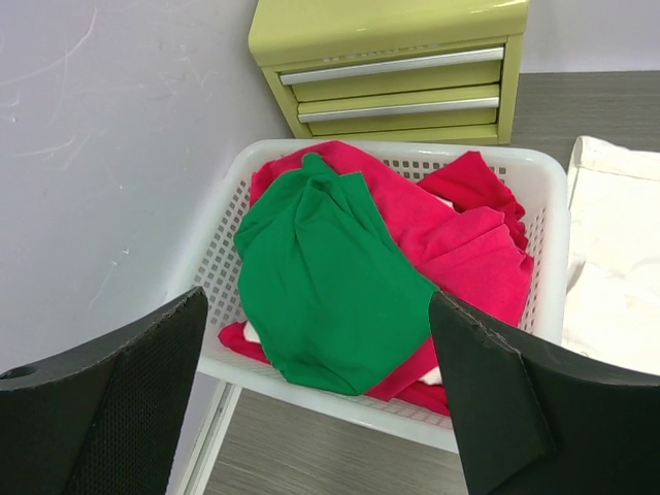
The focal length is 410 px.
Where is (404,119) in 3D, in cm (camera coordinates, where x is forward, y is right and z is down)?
(50.1, 9.1, -16.2)

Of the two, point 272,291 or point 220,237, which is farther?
point 220,237

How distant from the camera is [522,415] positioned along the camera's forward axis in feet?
0.273

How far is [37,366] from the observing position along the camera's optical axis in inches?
3.17

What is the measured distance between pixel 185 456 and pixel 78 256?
0.250m

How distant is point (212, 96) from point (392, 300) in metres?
0.294

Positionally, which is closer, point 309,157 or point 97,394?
point 97,394

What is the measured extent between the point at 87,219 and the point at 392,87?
0.341 m

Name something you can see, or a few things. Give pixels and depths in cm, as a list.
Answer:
- white slotted basket [547, 222]: 33.0 cm
- green t-shirt [320, 278]: 36.7 cm

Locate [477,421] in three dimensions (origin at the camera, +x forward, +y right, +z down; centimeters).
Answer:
(10.7, 3.9, 4.6)

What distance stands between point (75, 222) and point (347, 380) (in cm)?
25.4

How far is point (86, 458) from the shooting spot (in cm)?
7.3

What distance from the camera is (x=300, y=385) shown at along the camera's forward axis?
331mm

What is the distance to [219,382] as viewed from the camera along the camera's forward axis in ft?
1.533

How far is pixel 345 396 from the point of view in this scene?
0.328 metres

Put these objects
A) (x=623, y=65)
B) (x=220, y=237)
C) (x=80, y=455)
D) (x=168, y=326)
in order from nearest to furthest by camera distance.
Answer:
(x=80, y=455) < (x=168, y=326) < (x=220, y=237) < (x=623, y=65)

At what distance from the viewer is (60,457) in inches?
2.61

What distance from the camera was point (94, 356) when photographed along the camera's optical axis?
8.5 centimetres
